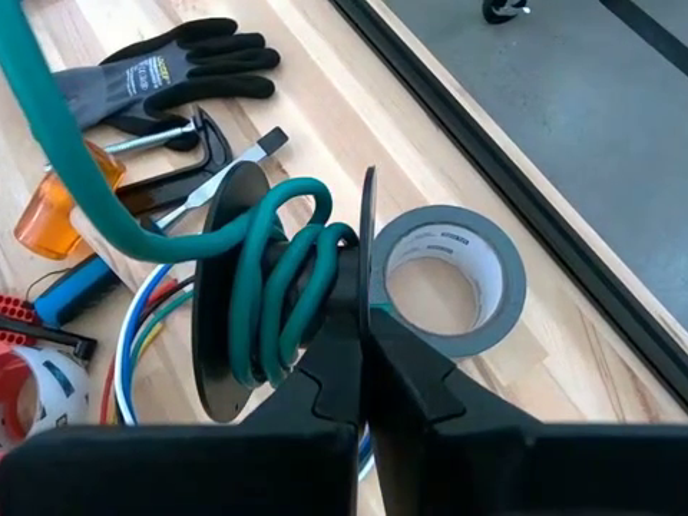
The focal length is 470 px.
Q: Depth estimate for the black knit work glove located at x=162, y=72, please. Answer in a sentence.
A: Along the camera's viewing axis, the black knit work glove located at x=162, y=72 is 44.6 cm out.
Q: Depth estimate for the spot at pixel x=409, y=195, please. Answer in a sentence.
A: Along the camera's viewing axis, the spot at pixel x=409, y=195 is 41.9 cm out.
Q: Depth estimate for the black plastic spool located at x=230, y=301, please. Answer in a sentence.
A: Along the camera's viewing axis, the black plastic spool located at x=230, y=301 is 11.7 cm out.
Q: Depth estimate for the spot at pixel x=445, y=199, please. Answer in a sentence.
A: Along the camera's viewing axis, the spot at pixel x=445, y=199 is 41.6 cm out.
